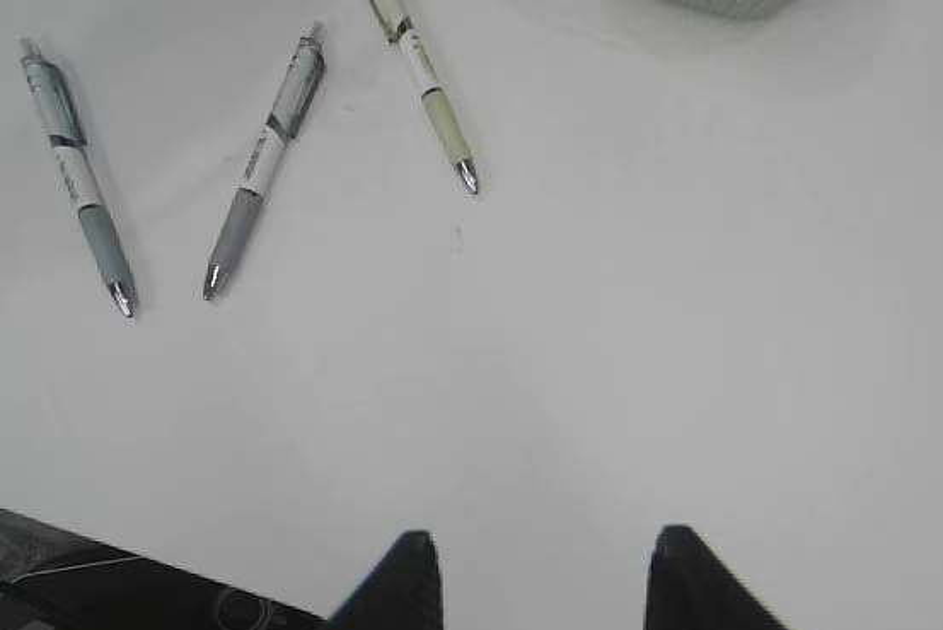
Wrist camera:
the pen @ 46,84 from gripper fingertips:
40.4 cm
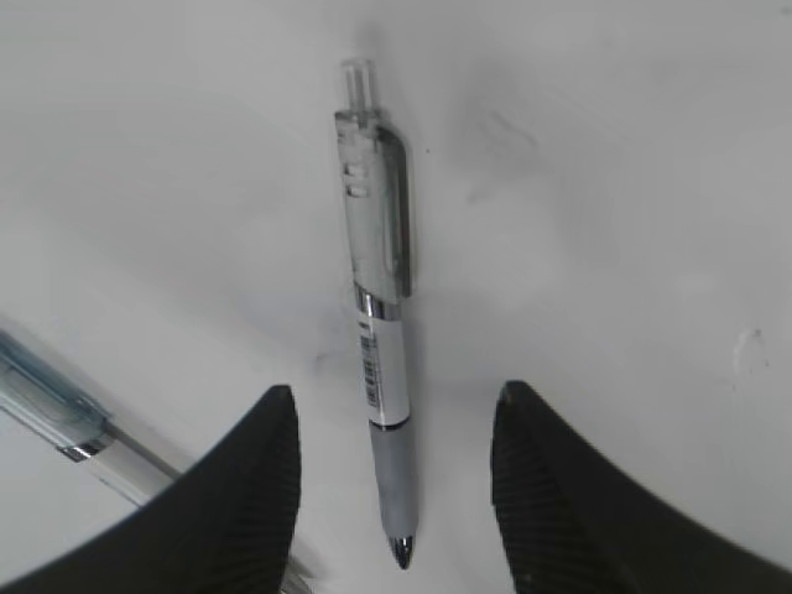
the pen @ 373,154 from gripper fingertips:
5.6 cm
